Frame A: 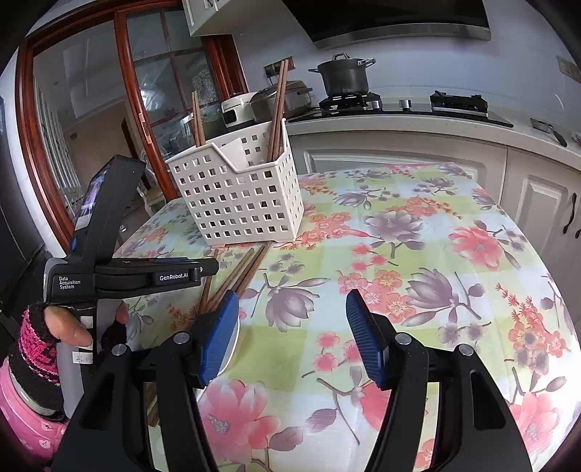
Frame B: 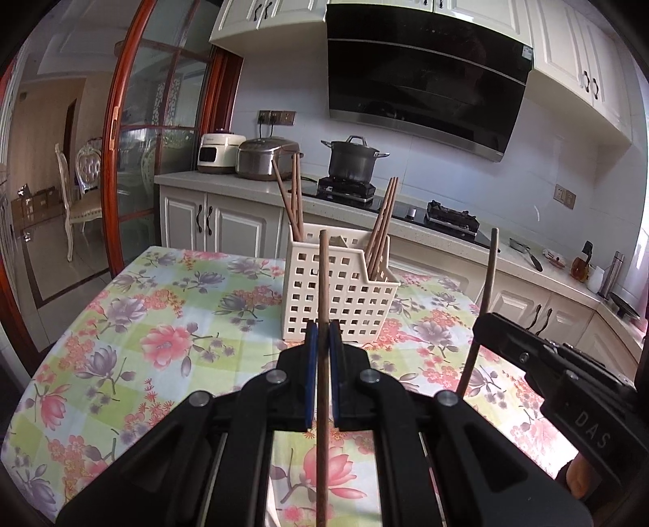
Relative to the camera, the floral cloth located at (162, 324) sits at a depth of 30.4 cm.
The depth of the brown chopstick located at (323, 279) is 13.7 cm.
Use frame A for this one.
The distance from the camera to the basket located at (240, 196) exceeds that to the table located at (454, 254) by 6.1 cm.
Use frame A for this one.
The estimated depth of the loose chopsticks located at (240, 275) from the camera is 25.2 cm.
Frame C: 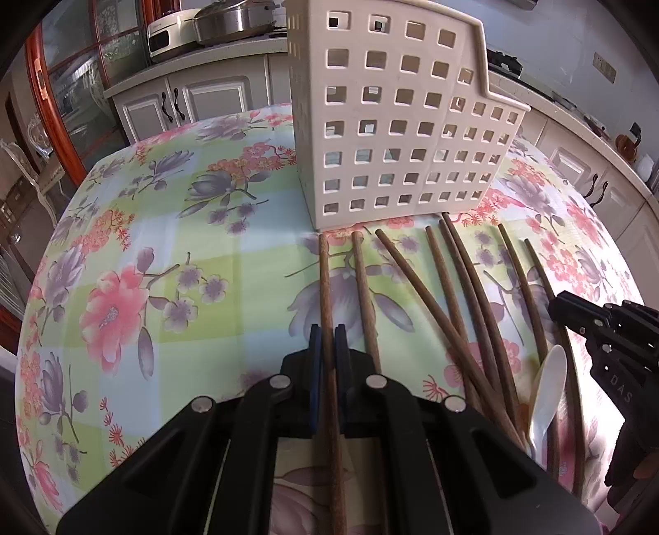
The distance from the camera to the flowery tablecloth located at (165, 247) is 16.4 cm.
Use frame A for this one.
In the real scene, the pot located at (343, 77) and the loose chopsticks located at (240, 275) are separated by 84.1 cm, point to point.
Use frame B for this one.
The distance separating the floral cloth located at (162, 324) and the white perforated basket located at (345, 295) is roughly 26.7 cm.
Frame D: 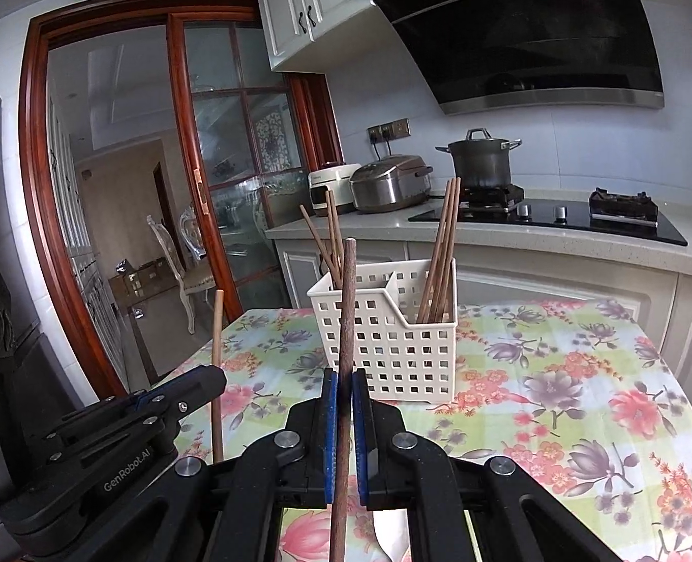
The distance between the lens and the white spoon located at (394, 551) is 17.2 cm.
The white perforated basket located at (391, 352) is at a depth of 31.7 cm.
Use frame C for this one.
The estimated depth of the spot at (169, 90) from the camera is 55.6 cm.
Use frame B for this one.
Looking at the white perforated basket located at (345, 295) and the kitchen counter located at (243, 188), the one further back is the kitchen counter.
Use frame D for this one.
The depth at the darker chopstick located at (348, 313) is 15.1 cm.
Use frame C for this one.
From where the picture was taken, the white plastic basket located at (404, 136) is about 11.7 cm away.
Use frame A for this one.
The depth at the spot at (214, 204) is 27.5 cm.
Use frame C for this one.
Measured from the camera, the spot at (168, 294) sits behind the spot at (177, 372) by 2.6 cm.
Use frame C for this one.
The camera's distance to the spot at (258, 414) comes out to 6.0 cm.
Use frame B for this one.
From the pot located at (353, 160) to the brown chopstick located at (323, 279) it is 90.1 cm.
